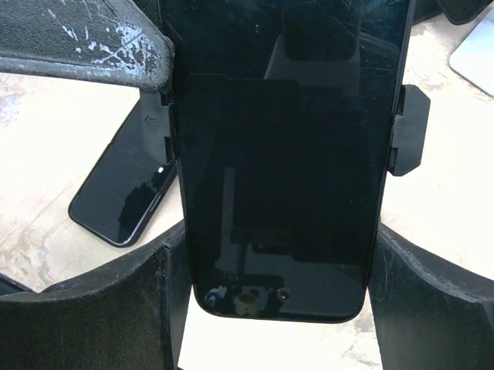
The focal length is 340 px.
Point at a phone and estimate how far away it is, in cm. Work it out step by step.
Pixel: (124, 188)
Edges: (100, 158), (162, 197)
Size in the image = √((162 − 100)² + (197 − 158)²) = 73 px
Real size ≈ 7.5 cm
Distance = focal length × real size / size in the image = 340 × 7.5 / 73 = 34.9 cm
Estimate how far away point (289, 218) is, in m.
0.115
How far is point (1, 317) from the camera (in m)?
0.046
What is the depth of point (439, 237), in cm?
31.5
